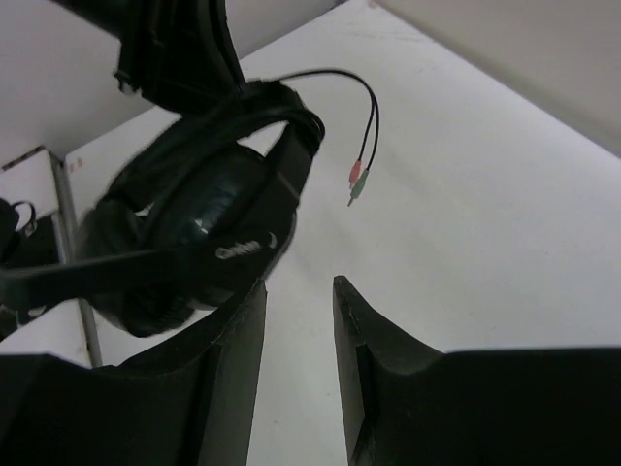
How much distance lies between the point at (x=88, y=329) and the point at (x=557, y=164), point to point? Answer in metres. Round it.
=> approximately 0.67 meters
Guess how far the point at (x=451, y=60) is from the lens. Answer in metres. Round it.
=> approximately 0.64 meters
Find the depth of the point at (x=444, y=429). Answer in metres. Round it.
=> approximately 0.03 meters
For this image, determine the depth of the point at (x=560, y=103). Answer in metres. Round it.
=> approximately 0.54 meters
